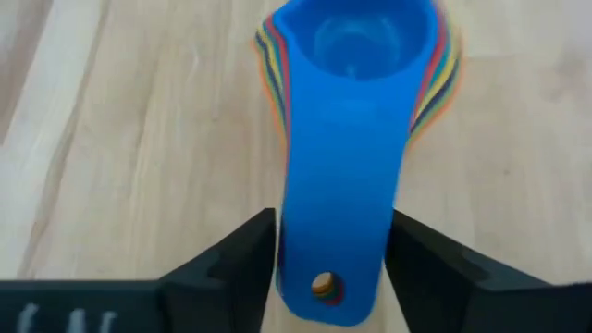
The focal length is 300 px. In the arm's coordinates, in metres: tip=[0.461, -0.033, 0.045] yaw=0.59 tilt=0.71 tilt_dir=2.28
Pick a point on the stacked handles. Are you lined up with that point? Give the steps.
Stacked handles: pixel (338, 200)
Where the gripper would land if it went straight down: (326, 219)
Offset right in the picture ≈ 0.004 m
Offset up in the picture ≈ 0.001 m
Picture right, in the arm's axes = (cos(yaw), sin(yaw)) = (cos(0.59), sin(0.59)) = (0.831, 0.556)
Picture up, in the arm's axes = (-sin(yaw), cos(yaw)) = (-0.556, 0.831)
Move = offset right × picture right + offset up × picture up = 0.004 × (0.831, 0.556) + 0.001 × (-0.556, 0.831) = (0.003, 0.003) m
Target = tip + move = (0.461, -0.033) + (0.003, 0.003) = (0.464, -0.030) m
Distance to move = √(0.003² + 0.003²) = 0.004 m
Lined up (within 0.02 m)? 0.004 < 0.02, so yes
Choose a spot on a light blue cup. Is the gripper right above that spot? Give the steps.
Light blue cup: pixel (356, 42)
Where the gripper would land if it went straight down: (326, 219)
Offset right in the picture ≈ 0.012 m
Offset up in the picture ≈ 0.052 m
Picture right, in the arm's axes = (cos(yaw), sin(yaw)) = (cos(0.59), sin(0.59)) = (0.831, 0.556)
Picture up, in the arm's axes = (-sin(yaw), cos(yaw)) = (-0.556, 0.831)
Move = offset right × picture right + offset up × picture up = 0.012 × (0.831, 0.556) + 0.052 × (-0.556, 0.831) = (-0.019, 0.050) m
Target = tip + move = (0.461, -0.033) + (-0.019, 0.050) = (0.442, 0.017) m
Distance to move = √((-0.019)² + 0.050²) = 0.053 m
Lined up (within 0.02 m)? 0.053 ≥ 0.02, so no
